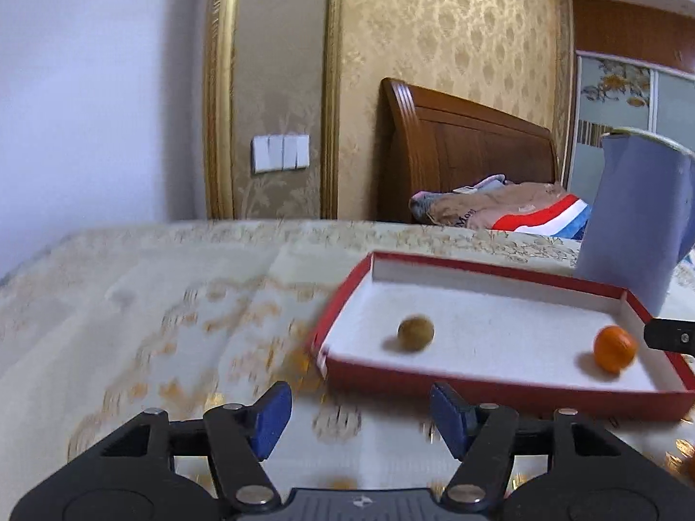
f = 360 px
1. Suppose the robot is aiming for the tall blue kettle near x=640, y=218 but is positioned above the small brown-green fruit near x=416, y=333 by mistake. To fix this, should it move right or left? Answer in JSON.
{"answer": "right"}
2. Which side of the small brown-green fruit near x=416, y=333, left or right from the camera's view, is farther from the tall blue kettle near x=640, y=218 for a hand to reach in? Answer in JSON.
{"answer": "left"}
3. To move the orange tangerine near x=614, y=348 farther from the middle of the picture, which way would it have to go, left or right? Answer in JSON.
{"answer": "right"}
